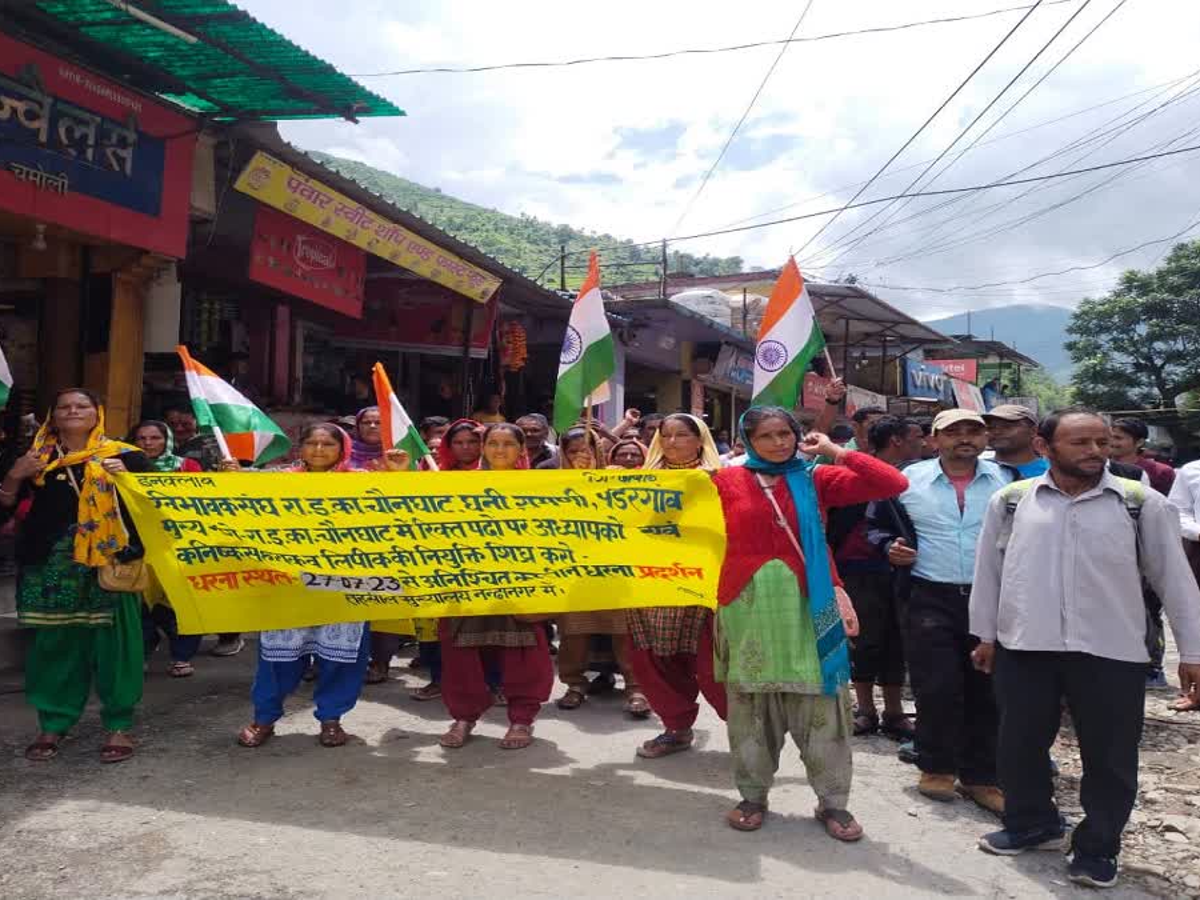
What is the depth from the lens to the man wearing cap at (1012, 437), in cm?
418.4
